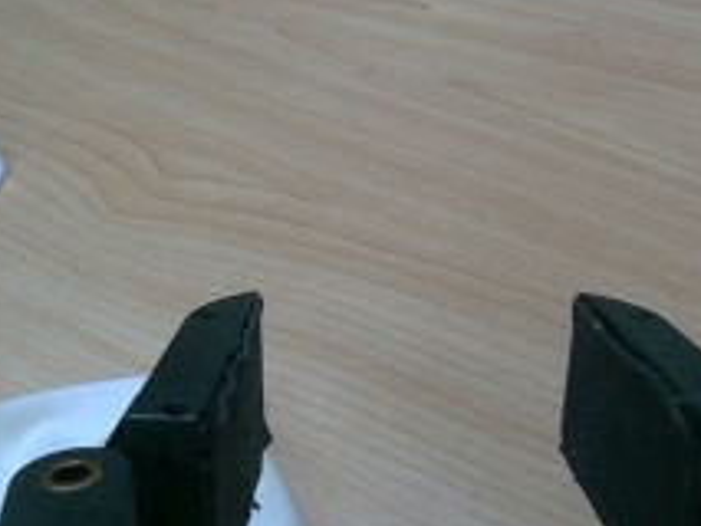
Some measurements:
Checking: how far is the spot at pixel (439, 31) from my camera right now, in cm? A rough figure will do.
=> 34 centimetres
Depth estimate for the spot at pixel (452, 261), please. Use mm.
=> 243 millimetres
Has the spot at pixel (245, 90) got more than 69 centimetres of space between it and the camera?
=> nope
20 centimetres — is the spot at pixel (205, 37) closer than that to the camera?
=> nope
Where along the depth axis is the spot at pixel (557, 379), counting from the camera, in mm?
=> 209 millimetres
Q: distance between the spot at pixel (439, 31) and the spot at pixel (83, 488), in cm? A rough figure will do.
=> 31 centimetres
